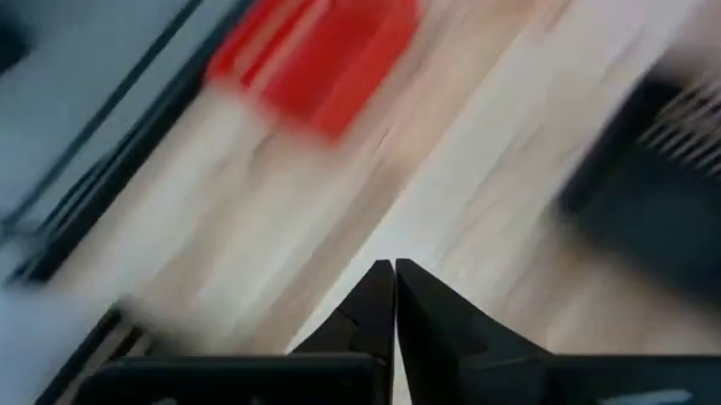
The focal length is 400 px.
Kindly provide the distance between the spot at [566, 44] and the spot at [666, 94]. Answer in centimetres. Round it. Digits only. 8
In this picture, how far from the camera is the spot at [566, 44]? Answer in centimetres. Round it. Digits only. 30
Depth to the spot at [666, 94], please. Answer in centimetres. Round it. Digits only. 26
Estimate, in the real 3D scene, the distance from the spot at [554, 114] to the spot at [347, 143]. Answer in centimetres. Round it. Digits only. 16
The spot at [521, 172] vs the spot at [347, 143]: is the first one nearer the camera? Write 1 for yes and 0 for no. 1
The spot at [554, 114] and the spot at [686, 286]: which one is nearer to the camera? spot at [686, 286]
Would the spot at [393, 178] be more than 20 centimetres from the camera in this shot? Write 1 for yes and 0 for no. 1
